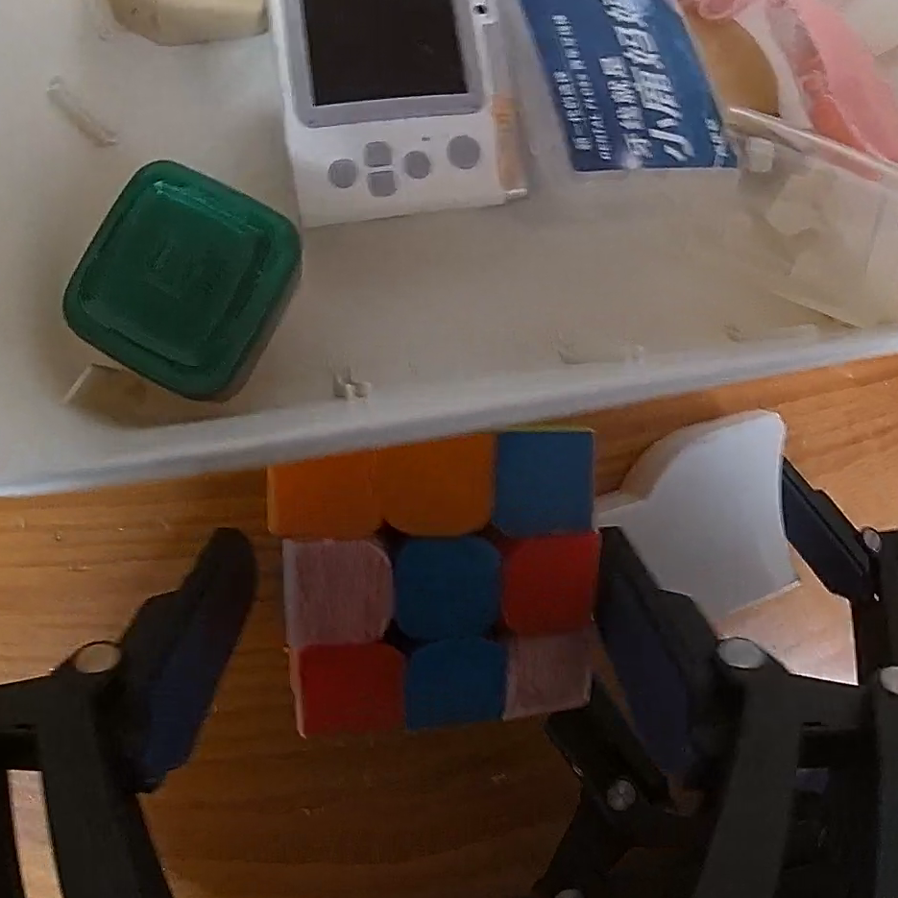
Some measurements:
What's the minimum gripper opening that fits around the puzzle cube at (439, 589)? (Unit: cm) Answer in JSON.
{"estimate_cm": 1.8}

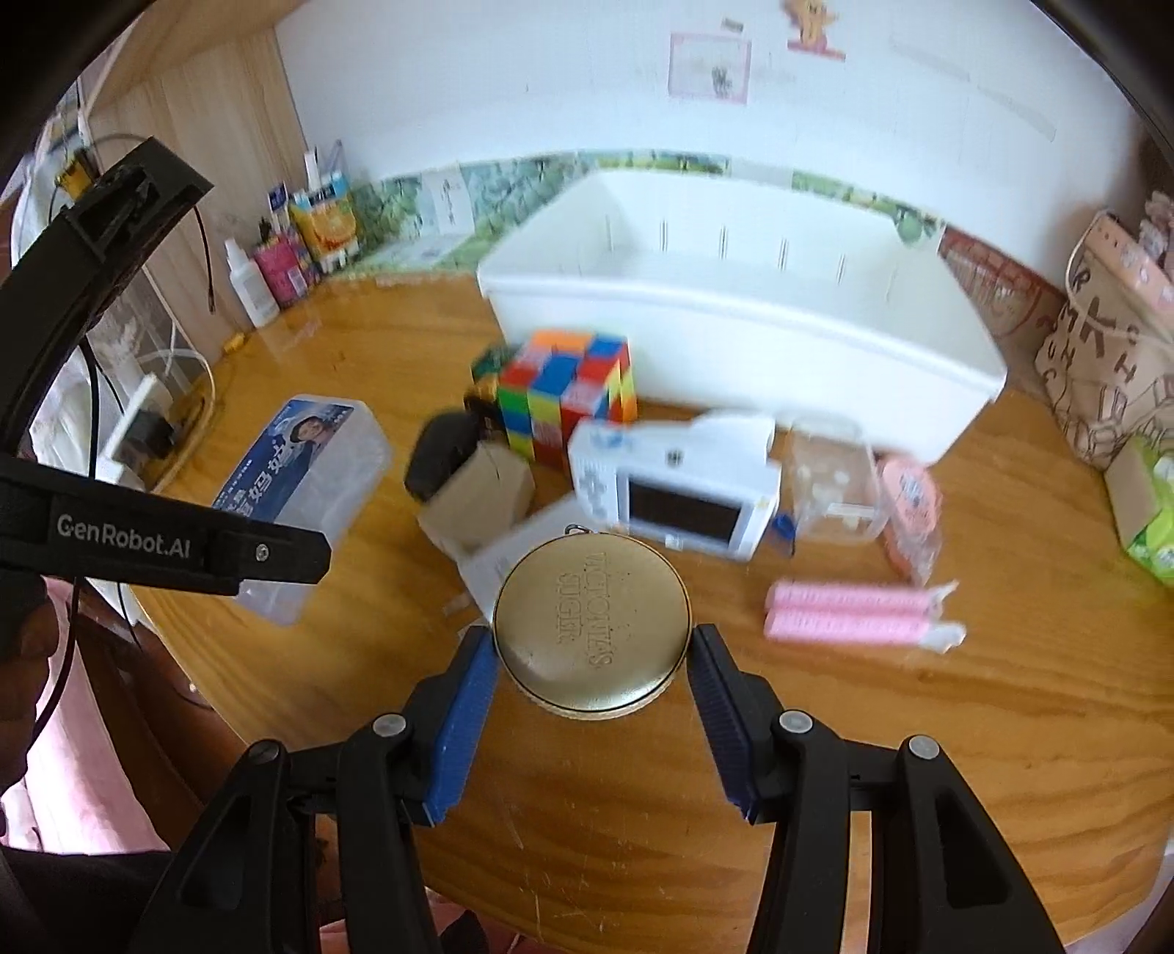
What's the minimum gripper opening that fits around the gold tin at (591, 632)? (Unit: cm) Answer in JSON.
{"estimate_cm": 5.0}

